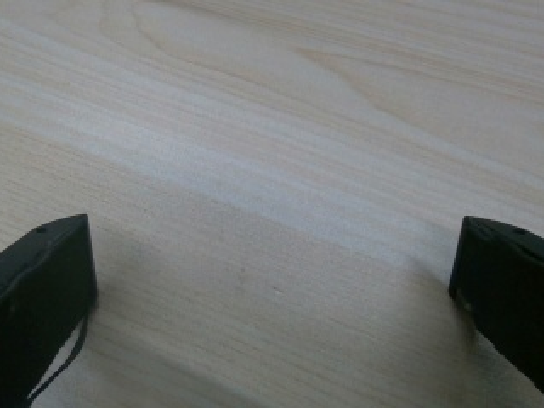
- How much distance lies between the surface at (315, 165) and the surface at (126, 85), point to point?
- 8.5 cm.
- Could you estimate how far the surface at (274, 204) is from the camera?
- 13.2 cm.
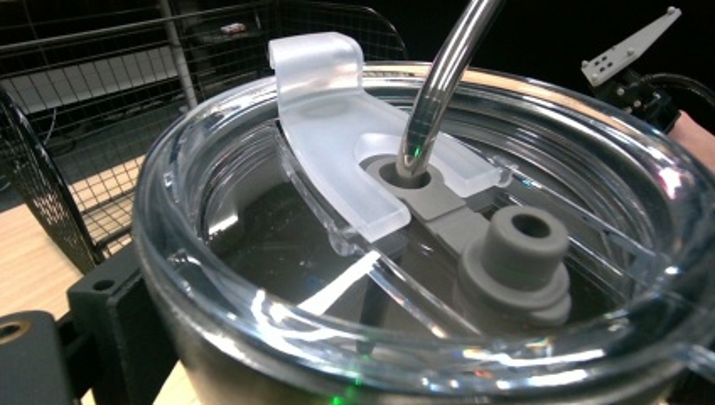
- How much distance lies between the surface at (19, 240) and the surface at (623, 51), point to point?
- 61.5 cm.
- Could you estimate how far the surface at (636, 100) is from the camera?
- 34.5 cm.
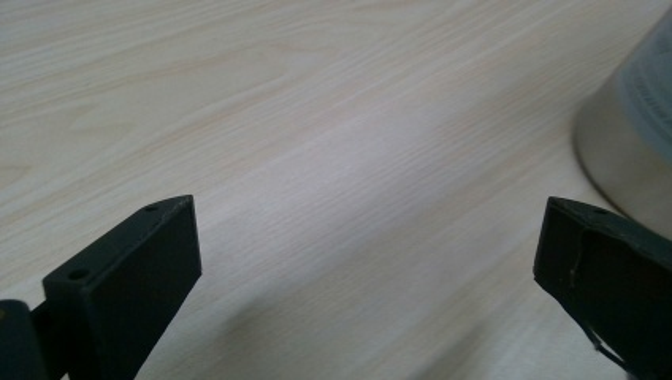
- How much distance lies between the surface at (0, 224) and the surface at (538, 206), point to point?
- 22.0 cm.
- Could you estimate how far the surface at (538, 206) is from the camera?
- 14.3 cm.
